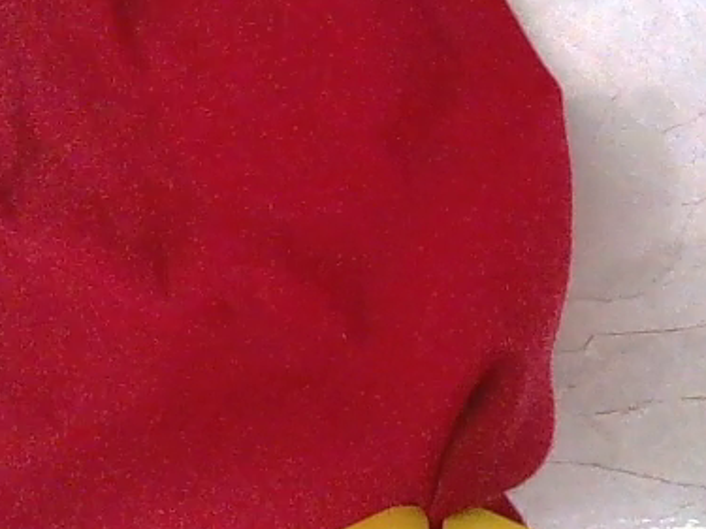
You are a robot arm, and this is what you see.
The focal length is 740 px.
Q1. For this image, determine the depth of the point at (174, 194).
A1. 171 millimeters

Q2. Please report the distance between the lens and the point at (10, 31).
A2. 174 millimeters

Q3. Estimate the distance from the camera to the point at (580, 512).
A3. 161 millimeters

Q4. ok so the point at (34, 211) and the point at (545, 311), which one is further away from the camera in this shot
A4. The point at (34, 211)

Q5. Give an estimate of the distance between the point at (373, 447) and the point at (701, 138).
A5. 95 millimeters

